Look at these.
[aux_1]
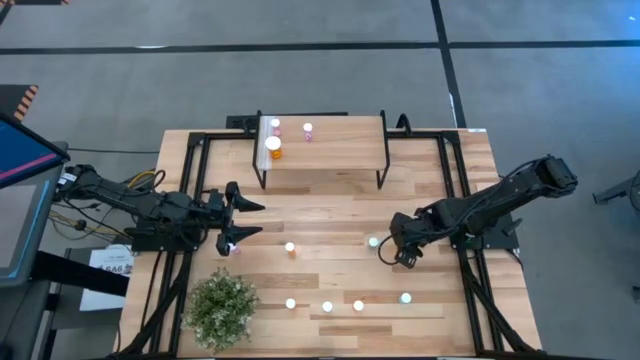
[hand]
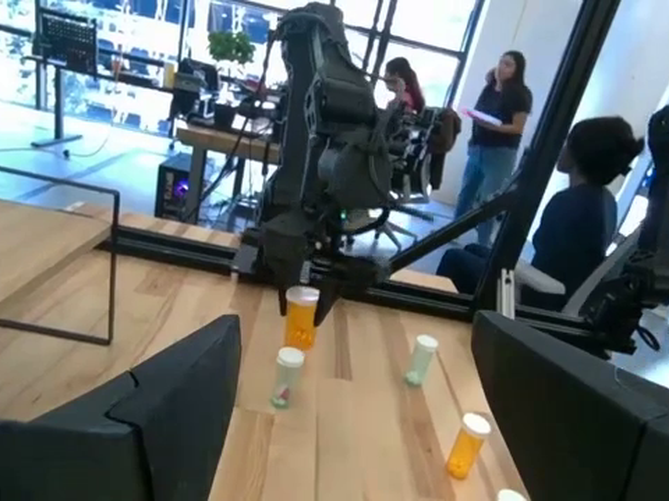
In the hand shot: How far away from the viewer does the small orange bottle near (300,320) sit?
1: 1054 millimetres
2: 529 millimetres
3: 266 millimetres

2

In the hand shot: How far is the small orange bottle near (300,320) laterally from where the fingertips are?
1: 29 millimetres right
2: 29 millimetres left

2

